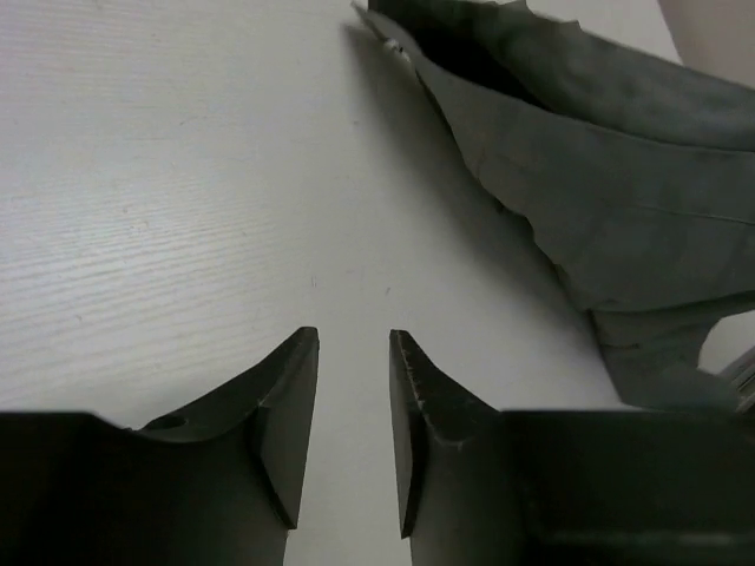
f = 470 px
For the fingers to line up with the dark grey garment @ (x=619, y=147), the hand should shift 0.160 meters right.
The approach depth from the fingertips to the dark grey garment is about 0.166 meters.
